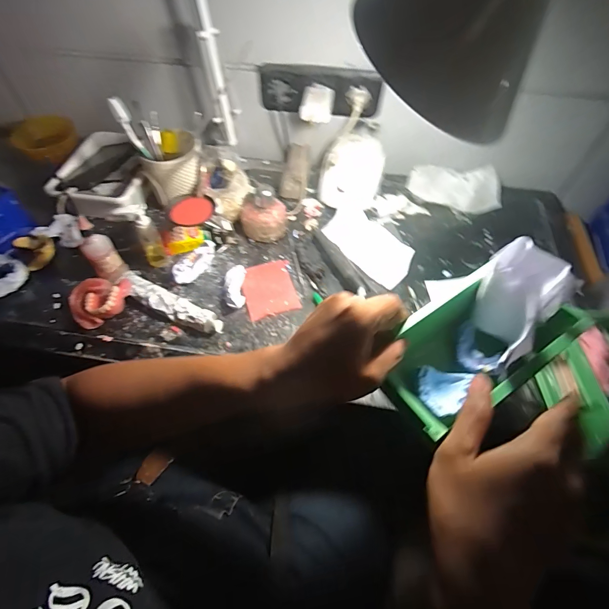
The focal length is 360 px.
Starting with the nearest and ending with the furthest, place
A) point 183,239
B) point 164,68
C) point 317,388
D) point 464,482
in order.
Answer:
point 464,482 < point 317,388 < point 183,239 < point 164,68

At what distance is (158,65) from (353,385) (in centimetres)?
67.0

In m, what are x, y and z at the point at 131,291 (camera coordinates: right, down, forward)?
(-0.252, -0.019, 0.524)

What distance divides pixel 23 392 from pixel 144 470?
27.0cm

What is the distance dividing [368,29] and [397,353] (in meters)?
0.268

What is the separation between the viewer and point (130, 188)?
59.4cm

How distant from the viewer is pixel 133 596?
25.5 centimetres

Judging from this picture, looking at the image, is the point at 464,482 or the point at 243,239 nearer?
the point at 464,482

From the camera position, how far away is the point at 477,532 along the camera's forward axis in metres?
0.216

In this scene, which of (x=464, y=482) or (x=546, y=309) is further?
(x=546, y=309)

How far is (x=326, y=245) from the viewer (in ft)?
1.940

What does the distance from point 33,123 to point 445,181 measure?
0.779 m

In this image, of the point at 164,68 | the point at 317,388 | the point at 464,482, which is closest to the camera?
the point at 464,482

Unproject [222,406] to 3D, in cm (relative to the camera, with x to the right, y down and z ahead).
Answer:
(-7.5, 9.3, 33.0)

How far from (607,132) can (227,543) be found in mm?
942

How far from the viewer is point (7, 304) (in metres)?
0.536

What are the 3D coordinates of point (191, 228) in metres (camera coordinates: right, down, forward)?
(-0.185, -0.124, 0.587)

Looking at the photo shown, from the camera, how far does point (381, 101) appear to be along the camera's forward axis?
2.075 feet

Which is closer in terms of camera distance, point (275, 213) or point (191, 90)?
point (275, 213)

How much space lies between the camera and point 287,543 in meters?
0.496

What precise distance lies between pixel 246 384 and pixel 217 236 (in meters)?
0.343

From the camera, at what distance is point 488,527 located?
21.4 centimetres

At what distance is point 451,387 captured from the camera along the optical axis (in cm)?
36.6
